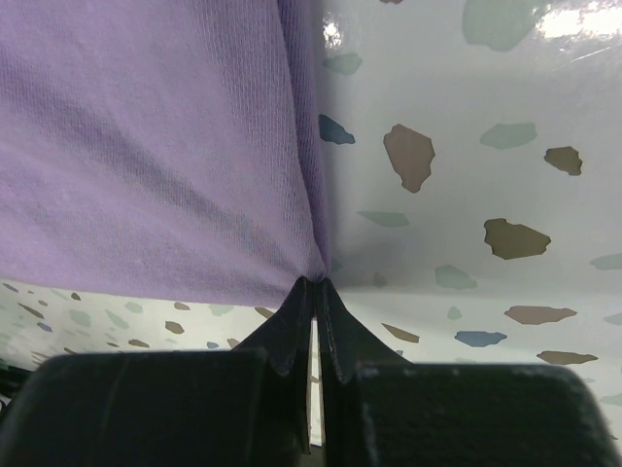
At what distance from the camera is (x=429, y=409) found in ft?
0.101

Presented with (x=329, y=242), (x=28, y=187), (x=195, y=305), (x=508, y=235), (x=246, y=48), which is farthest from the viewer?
(x=195, y=305)

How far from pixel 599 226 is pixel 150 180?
0.135m

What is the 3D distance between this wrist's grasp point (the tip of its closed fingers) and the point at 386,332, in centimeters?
4.1

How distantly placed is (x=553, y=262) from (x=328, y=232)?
2.71 inches

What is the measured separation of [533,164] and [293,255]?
79mm

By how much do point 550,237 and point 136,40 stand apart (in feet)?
0.402

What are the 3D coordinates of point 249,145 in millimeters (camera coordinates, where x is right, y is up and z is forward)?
(-20, 27, 109)

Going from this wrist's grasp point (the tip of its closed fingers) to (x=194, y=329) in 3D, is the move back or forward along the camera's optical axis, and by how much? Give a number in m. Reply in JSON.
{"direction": "forward", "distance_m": 0.066}

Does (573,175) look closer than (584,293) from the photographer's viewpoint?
Yes

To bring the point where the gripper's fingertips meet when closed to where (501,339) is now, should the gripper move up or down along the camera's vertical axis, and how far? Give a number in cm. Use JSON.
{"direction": "down", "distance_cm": 2.1}

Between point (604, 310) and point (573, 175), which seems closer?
point (573, 175)

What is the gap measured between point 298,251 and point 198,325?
0.346 ft

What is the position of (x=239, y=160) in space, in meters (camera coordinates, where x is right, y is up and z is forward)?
(-0.024, 0.024, 0.114)

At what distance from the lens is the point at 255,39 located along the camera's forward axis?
0.087 m

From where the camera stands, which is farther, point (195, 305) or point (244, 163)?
point (195, 305)

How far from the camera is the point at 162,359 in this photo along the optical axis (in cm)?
3.4

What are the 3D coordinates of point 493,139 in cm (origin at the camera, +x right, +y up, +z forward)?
(4.1, 2.4, 9.0)

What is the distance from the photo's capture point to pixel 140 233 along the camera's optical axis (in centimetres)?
15.4

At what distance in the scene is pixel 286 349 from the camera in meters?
0.079

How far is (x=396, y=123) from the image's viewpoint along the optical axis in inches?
3.68

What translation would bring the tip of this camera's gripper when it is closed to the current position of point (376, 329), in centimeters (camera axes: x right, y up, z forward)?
(2.6, -2.1, 1.6)

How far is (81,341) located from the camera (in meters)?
0.290

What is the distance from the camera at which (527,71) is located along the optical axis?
0.078 m

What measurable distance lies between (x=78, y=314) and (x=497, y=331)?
0.815ft

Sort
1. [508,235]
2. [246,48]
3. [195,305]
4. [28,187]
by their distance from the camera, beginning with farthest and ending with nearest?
[195,305], [28,187], [508,235], [246,48]

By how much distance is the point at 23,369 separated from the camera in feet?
1.381
